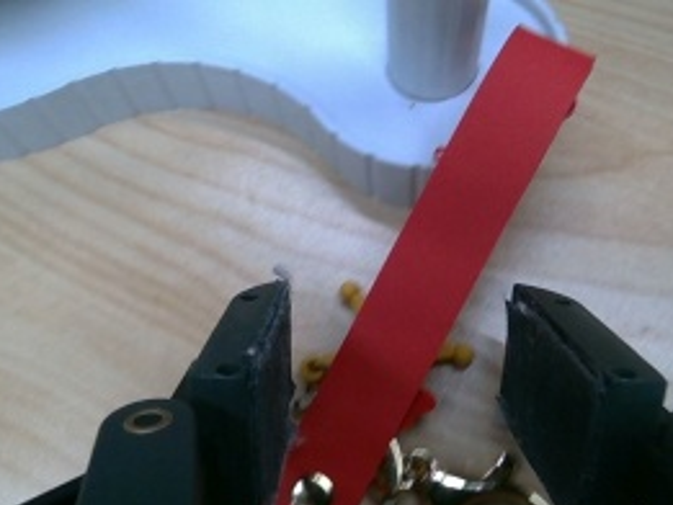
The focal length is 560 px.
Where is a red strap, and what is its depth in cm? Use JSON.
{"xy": [522, 104], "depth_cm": 10.0}
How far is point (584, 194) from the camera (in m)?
0.12
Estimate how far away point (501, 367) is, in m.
0.11
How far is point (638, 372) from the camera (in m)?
0.07
